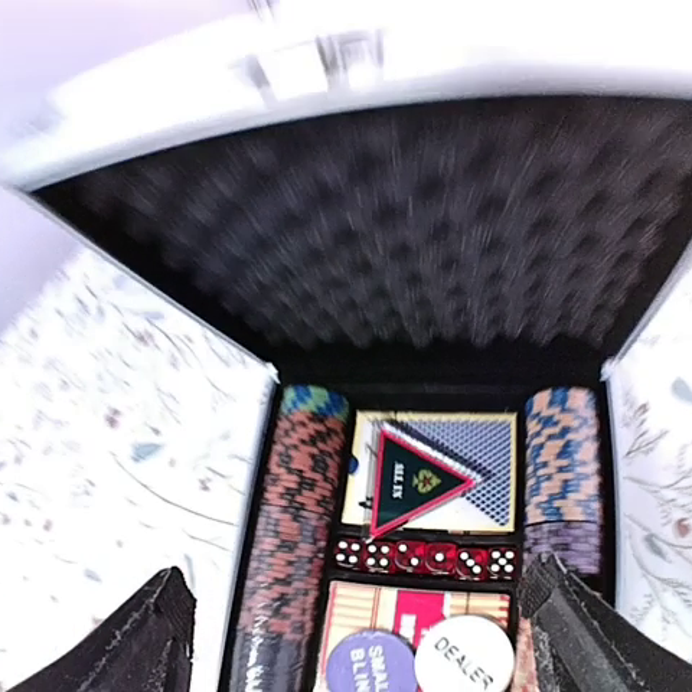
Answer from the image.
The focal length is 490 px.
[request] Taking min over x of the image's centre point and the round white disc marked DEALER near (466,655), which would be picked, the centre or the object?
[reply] The centre.
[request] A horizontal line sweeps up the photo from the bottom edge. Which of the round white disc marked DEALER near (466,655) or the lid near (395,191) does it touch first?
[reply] The round white disc marked DEALER.
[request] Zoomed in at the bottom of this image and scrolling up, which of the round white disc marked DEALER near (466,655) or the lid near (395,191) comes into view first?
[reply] The round white disc marked DEALER.
